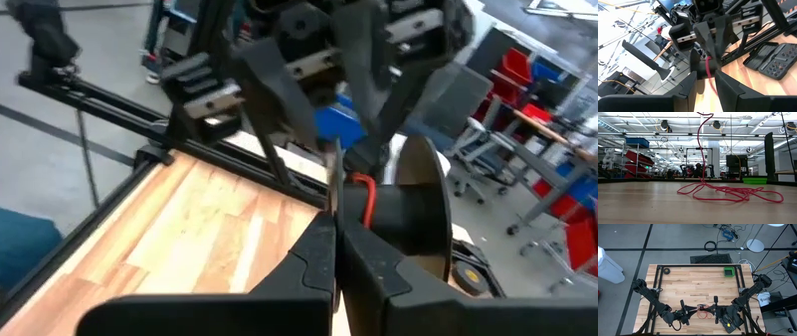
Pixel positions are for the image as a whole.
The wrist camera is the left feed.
farther item, pixel (86, 229) vs pixel (50, 159): pixel (50, 159)
sensor-to-pixel (244, 230) distance: 51.7cm
distance from camera to pixel (236, 145): 71.4cm
pixel (487, 235) camera depth: 281.1cm
camera distance difference pixel (94, 285) vs pixel (252, 45): 17.0cm
